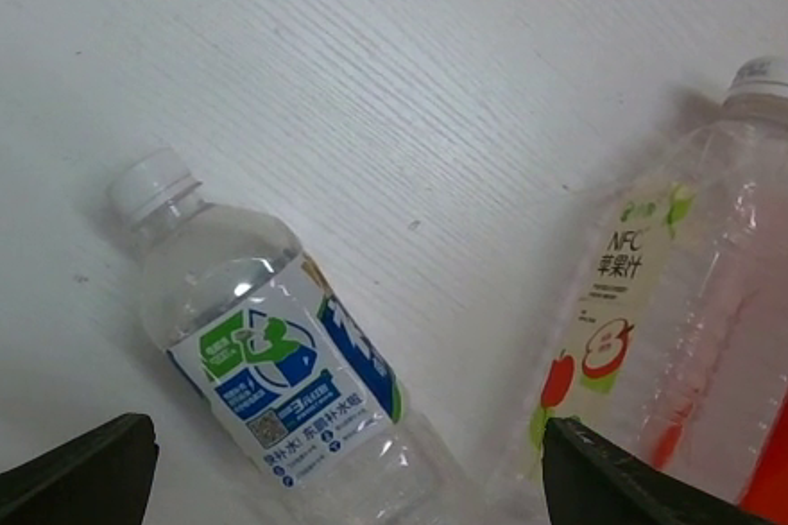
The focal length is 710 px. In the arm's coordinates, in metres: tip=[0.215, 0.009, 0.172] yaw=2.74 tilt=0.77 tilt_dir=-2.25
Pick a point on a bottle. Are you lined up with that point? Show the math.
Bottle: at (237, 305)
Going straight down, the gripper lands at: (282, 358)
Offset right in the image ≈ -0.015 m
Offset up in the image ≈ 0.018 m
Image right, in the arm's axes = (cos(yaw), sin(yaw)) = (cos(2.74), sin(2.74)) = (-0.920, 0.391)
Image up, in the arm's axes = (-sin(yaw), cos(yaw)) = (-0.391, -0.920)
Move = offset right × image right + offset up × image up = -0.015 × (-0.920, 0.391) + 0.018 × (-0.391, -0.920) = (0.007, -0.022) m
Target = tip + move = (0.215, 0.009) + (0.007, -0.022) = (0.222, -0.013) m
Length of the move = √(0.007² + (-0.022)²) = 0.023 m
Lined up (within 0.02 m)? 0.023 ≥ 0.02, so no
